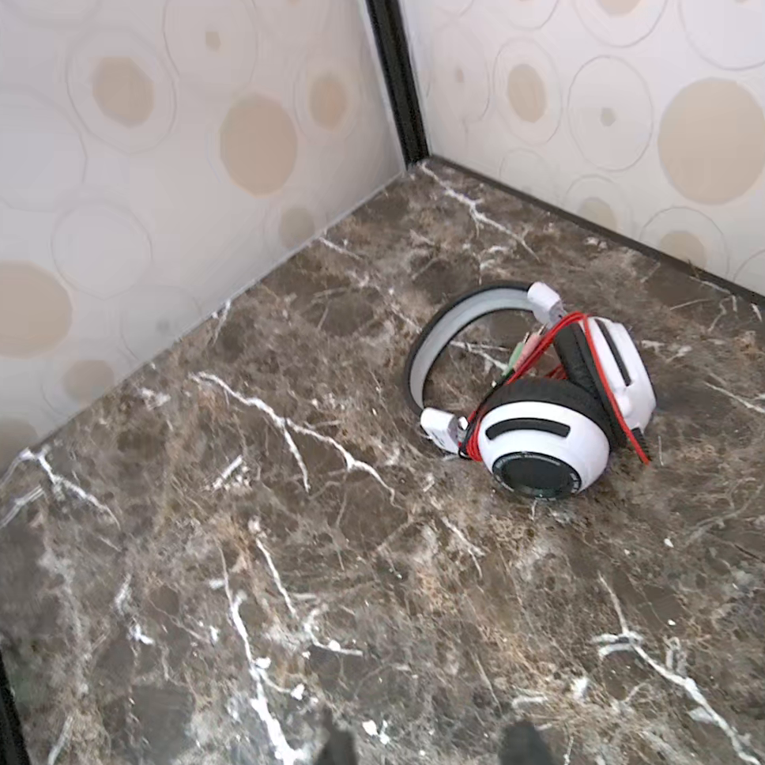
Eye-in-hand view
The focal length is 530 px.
Do you need to move left to be aligned with the white-and-black over-ear headphones?
1. Yes
2. No
2
Along the direction of approach, how far does the white-and-black over-ear headphones lie ahead of the tips?
1. 271mm
2. 519mm
3. 142mm
1
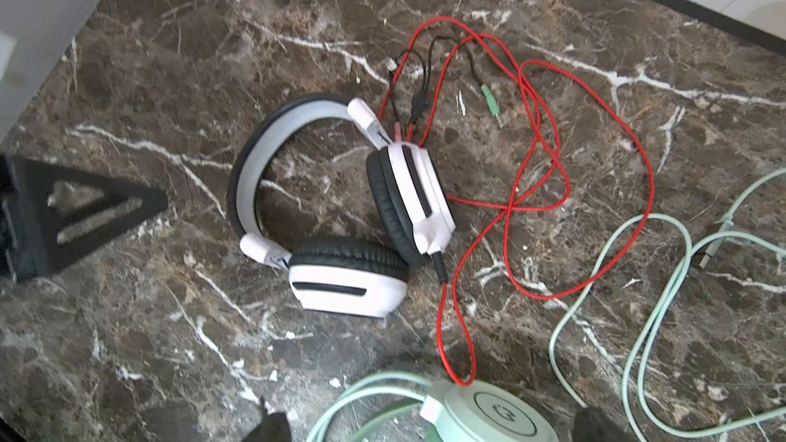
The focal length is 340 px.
Do you need to move left to be aligned with the white-and-black headphones at (348, 275)?
1. No
2. Yes
2
Along the direction of approach, how far does the white-and-black headphones at (348, 275) lie ahead of the tips?
1. 103mm
2. 149mm
2
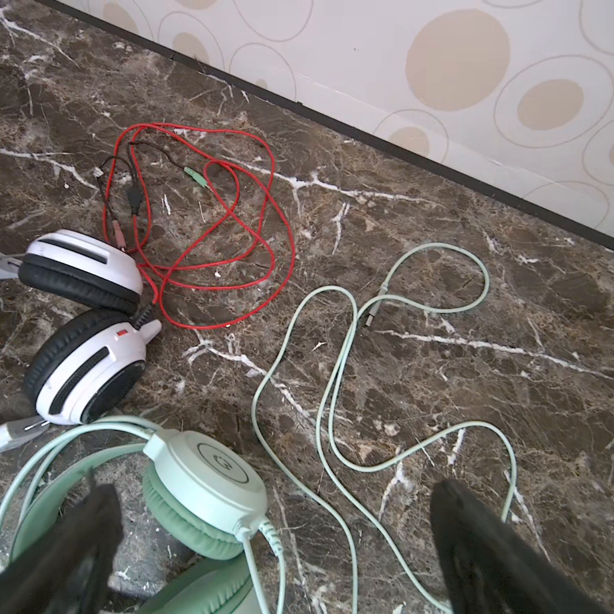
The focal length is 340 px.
Do you need to move left to be aligned with the white-and-black headphones at (85, 367)?
1. No
2. Yes
2
Along the direction of approach, how far does the white-and-black headphones at (85, 367) lie ahead of the tips?
1. 726mm
2. 332mm
3. 152mm
3
